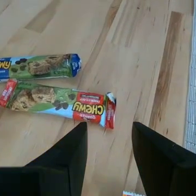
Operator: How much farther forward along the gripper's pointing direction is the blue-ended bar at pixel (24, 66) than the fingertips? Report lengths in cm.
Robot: Approx. 12.3 centimetres
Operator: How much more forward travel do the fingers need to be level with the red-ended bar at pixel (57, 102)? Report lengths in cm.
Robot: Approx. 8.5 centimetres
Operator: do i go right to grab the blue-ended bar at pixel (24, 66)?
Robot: Nope
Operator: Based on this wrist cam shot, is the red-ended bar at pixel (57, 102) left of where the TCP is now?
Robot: Yep
